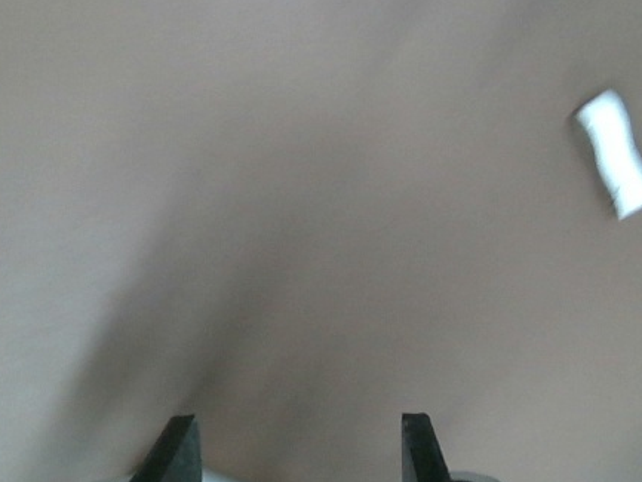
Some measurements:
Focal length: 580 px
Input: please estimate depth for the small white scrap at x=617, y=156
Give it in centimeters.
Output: Its depth is about 32.2 centimeters.
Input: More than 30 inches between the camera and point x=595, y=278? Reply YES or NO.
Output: NO
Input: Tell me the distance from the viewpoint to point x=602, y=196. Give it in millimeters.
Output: Looks like 343 millimeters.
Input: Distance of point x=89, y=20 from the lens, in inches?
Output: Roughly 11.1 inches.
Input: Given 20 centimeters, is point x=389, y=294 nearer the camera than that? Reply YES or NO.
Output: NO
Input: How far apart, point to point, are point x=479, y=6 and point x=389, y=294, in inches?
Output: My estimate is 6.7 inches.
